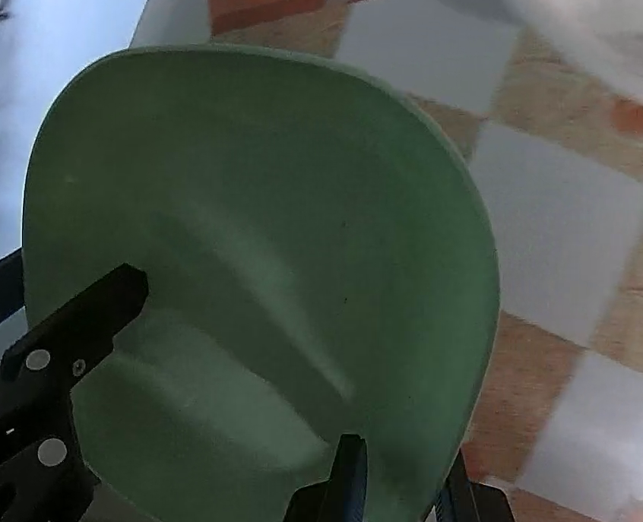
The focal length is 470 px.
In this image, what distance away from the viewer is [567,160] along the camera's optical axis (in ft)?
0.423

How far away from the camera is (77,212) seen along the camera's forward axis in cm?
12.3

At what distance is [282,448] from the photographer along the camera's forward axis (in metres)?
0.121

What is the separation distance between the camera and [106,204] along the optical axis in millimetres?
122

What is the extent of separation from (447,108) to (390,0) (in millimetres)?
47

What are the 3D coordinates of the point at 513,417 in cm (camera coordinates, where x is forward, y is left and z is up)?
(14.1, -6.4, -5.2)

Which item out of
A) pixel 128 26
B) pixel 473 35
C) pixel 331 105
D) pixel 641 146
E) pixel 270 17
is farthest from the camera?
pixel 128 26

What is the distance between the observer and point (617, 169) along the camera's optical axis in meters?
0.122

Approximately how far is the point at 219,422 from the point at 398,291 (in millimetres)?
65

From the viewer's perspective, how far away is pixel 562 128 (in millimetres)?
129

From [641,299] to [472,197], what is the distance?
0.087m

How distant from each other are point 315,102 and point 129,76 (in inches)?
1.95

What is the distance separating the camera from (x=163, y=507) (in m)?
0.113

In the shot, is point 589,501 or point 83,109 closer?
point 83,109

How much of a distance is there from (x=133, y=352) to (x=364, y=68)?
11.8cm

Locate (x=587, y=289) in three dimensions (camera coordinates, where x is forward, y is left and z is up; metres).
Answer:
(0.129, -0.082, -0.007)

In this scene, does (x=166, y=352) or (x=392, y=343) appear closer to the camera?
(x=392, y=343)

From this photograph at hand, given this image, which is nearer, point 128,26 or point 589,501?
point 589,501

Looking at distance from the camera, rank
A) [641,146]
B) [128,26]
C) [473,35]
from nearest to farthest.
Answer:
[641,146] < [473,35] < [128,26]

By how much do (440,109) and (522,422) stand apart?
108mm

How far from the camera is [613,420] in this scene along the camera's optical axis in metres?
0.126

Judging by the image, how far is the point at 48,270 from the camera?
0.407 feet

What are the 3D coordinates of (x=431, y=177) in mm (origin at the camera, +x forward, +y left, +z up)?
(85, -20, 16)
